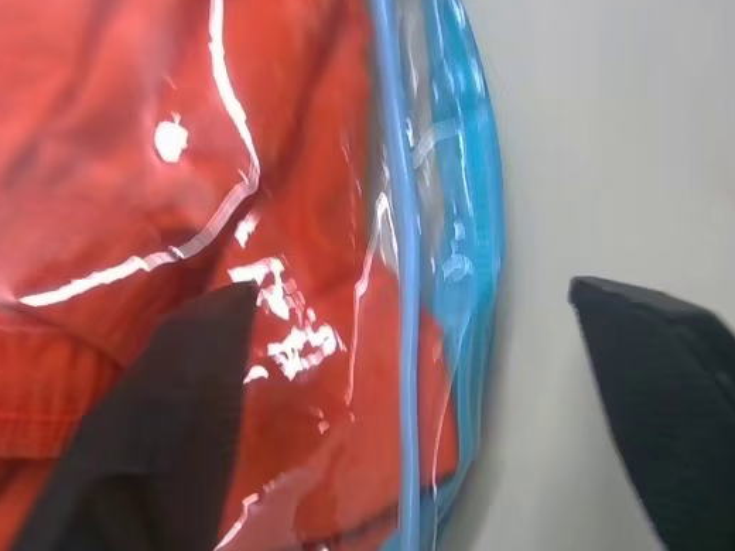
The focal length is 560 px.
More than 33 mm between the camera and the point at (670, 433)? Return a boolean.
True
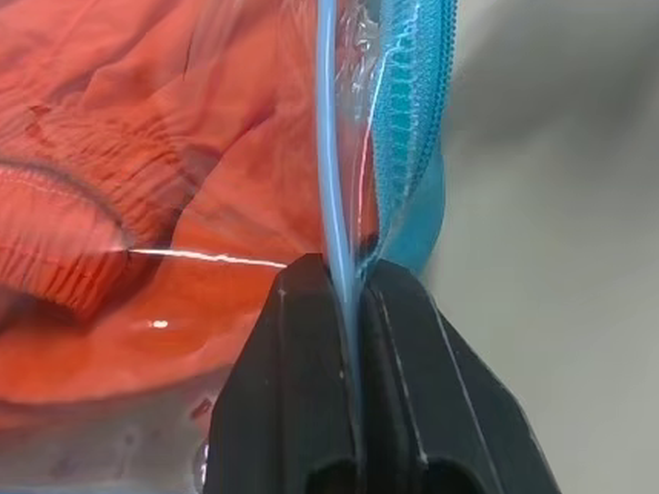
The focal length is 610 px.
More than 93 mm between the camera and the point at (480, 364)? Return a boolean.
False
